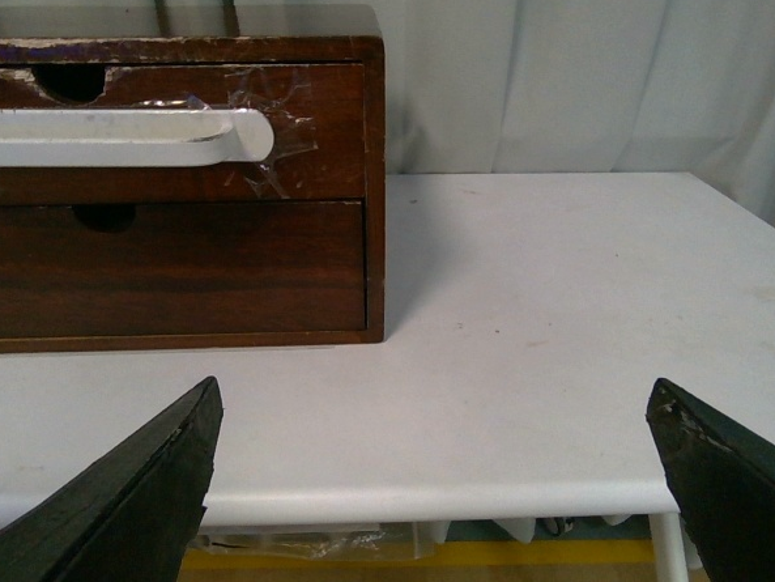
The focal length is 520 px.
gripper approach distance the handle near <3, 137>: 21 centimetres
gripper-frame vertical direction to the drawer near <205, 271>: down
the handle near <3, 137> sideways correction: 22 centimetres left
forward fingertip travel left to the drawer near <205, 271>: 23 centimetres
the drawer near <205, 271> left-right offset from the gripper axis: 13 centimetres left
